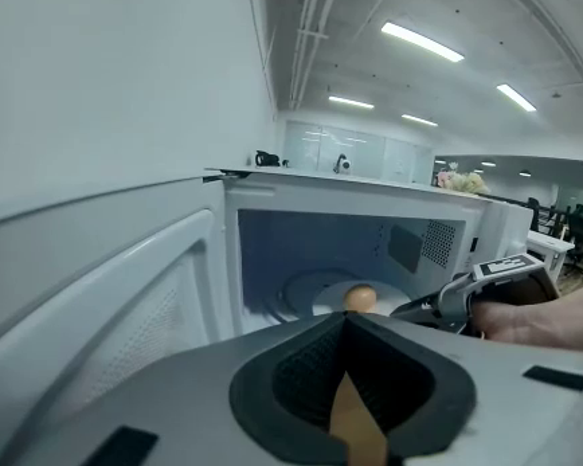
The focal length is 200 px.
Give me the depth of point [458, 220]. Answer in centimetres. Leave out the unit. 21.6
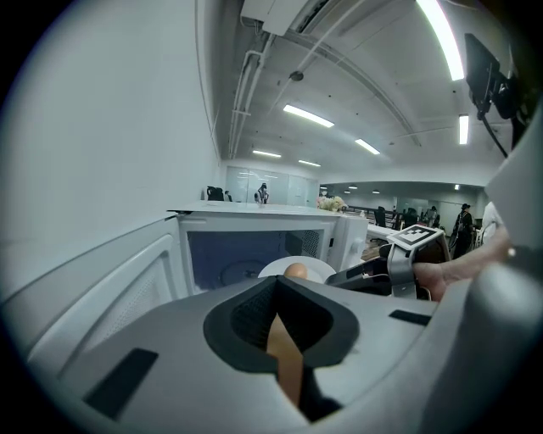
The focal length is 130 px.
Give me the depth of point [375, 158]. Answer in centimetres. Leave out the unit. 425.5
